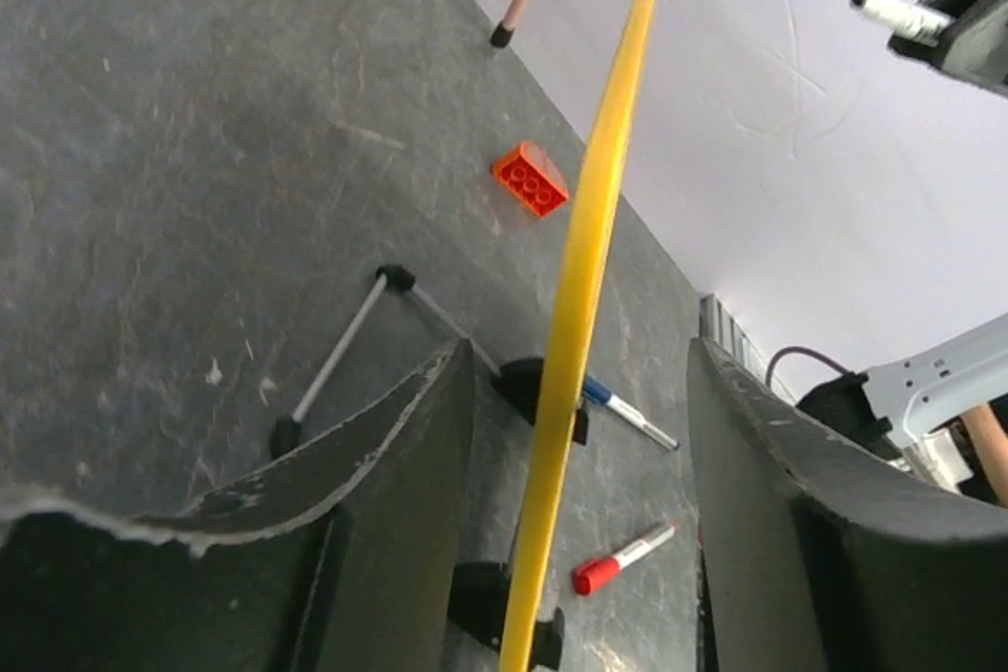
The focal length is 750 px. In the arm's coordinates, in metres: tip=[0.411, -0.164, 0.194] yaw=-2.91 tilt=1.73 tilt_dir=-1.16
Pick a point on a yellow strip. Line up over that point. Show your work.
Yellow strip: at (596, 200)
Where the gripper would land: (106, 652)
Offset right in the picture ≈ -0.026 m, ignoring height (the point only appears right of the landing spot because of the viewpoint)
Offset up in the picture ≈ -0.002 m
Picture right, in the arm's axes = (cos(yaw), sin(yaw)) = (cos(-2.91), sin(-2.91)) = (-0.973, -0.230)
Picture up, in the arm's axes = (-sin(yaw), cos(yaw)) = (0.230, -0.973)
Move = offset right × picture right + offset up × picture up = -0.026 × (-0.973, -0.230) + (-0.002) × (0.230, -0.973) = (0.025, 0.008) m
New position = tip + move = (0.411, -0.164) + (0.025, 0.008) = (0.436, -0.156) m
Distance to move = √(0.025² + 0.008²) = 0.026 m
Already lined up (within 0.02 m)? 0.026 ≥ 0.02, so no
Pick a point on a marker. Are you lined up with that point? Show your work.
Marker: at (601, 568)
Where the gripper would land: (106, 652)
Offset right in the picture ≈ 0.237 m
Offset up in the picture ≈ 0.135 m
Picture right, in the arm's axes = (cos(yaw), sin(yaw)) = (cos(-2.91), sin(-2.91)) = (-0.973, -0.230)
Picture up, in the arm's axes = (-sin(yaw), cos(yaw)) = (0.230, -0.973)
Move = offset right × picture right + offset up × picture up = 0.237 × (-0.973, -0.230) + 0.135 × (0.230, -0.973) = (-0.200, -0.186) m
New position = tip + move = (0.411, -0.164) + (-0.200, -0.186) = (0.211, -0.350) m
Distance to move = √((-0.200)² + (-0.186)²) = 0.273 m
Lined up (within 0.02 m)? 0.273 ≥ 0.02, so no
